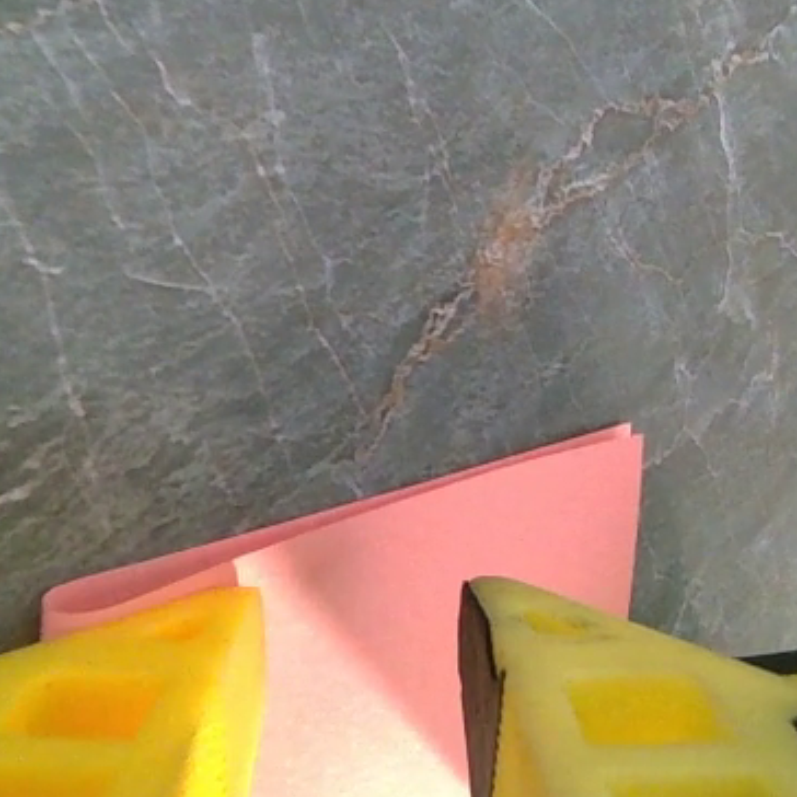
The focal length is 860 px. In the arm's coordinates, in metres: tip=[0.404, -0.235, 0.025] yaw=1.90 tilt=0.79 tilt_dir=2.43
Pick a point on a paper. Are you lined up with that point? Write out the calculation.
Paper: pixel (469, 537)
Where the gripper would land if it went straight down: (297, 600)
Gap right in the picture ≈ 0.029 m
Gap up in the picture ≈ 0.001 m
Picture right, in the arm's axes = (cos(yaw), sin(yaw)) = (cos(1.90), sin(1.90)) = (-0.323, 0.946)
Picture up, in the arm's axes = (-sin(yaw), cos(yaw)) = (-0.946, -0.323)
Move = gap right × picture right + gap up × picture up = 0.029 × (-0.323, 0.946) + 0.001 × (-0.946, -0.323) = (-0.010, 0.027) m
New position = tip + move = (0.404, -0.235) + (-0.010, 0.027) = (0.394, -0.208) m
Distance to move = √((-0.010)² + 0.027²) = 0.029 m
Lined up (within 0.02 m)? 0.029 ≥ 0.02, so no
